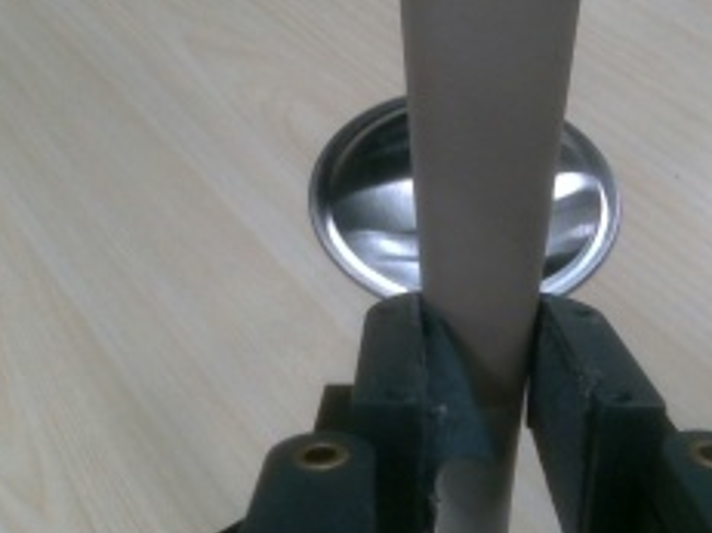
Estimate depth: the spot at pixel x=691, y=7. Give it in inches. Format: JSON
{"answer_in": 16.1}
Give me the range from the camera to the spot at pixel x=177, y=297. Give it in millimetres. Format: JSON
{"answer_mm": 295}
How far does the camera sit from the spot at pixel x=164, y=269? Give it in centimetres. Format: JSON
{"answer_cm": 30.5}
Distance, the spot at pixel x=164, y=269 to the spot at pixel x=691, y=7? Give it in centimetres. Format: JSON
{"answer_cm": 35.2}
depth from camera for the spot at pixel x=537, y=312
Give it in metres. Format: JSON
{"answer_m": 0.094}
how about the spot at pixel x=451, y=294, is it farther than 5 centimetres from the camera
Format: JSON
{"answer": true}
